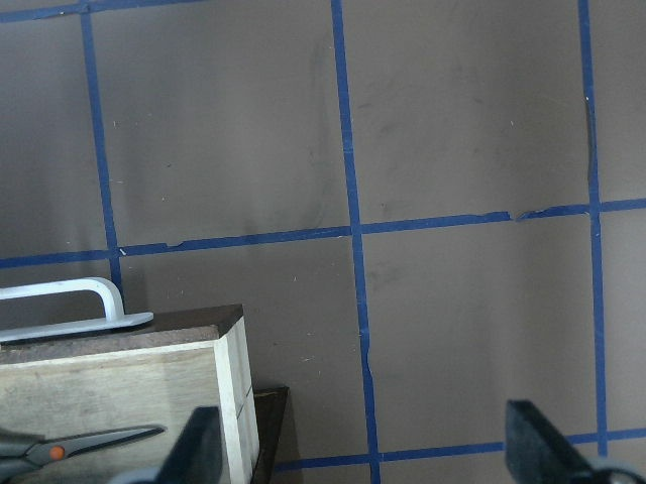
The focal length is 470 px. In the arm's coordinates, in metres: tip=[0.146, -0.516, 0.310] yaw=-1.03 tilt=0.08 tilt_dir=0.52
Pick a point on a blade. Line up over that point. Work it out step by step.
Blade: pixel (50, 451)
Going straight down, the gripper lands at: (339, 293)
Gap right in the image ≈ -0.224 m
Gap up in the image ≈ -0.100 m
Image right, in the arm's axes = (cos(yaw), sin(yaw)) = (cos(-1.03), sin(-1.03)) = (0.515, -0.857)
Image up, in the arm's axes = (-sin(yaw), cos(yaw)) = (0.857, 0.515)
Move = gap right × image right + gap up × image up = -0.224 × (0.515, -0.857) + (-0.100) × (0.857, 0.515) = (-0.201, 0.140) m
New position = tip + move = (0.146, -0.516) + (-0.201, 0.140) = (-0.055, -0.376) m
Distance to move = √((-0.201)² + 0.140²) = 0.245 m
Lined up already (within 0.02 m)? 0.245 ≥ 0.02, so no
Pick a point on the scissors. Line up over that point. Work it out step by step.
Scissors: pixel (25, 453)
Going straight down, the gripper lands at: (339, 293)
Gap right in the image ≈ -0.243 m
Gap up in the image ≈ -0.101 m
Image right, in the arm's axes = (cos(yaw), sin(yaw)) = (cos(-1.03), sin(-1.03)) = (0.515, -0.857)
Image up, in the arm's axes = (-sin(yaw), cos(yaw)) = (0.857, 0.515)
Move = gap right × image right + gap up × image up = -0.243 × (0.515, -0.857) + (-0.101) × (0.857, 0.515) = (-0.212, 0.156) m
New position = tip + move = (0.146, -0.516) + (-0.212, 0.156) = (-0.066, -0.360) m
Distance to move = √((-0.212)² + 0.156²) = 0.263 m
Lined up already (within 0.02 m)? 0.263 ≥ 0.02, so no
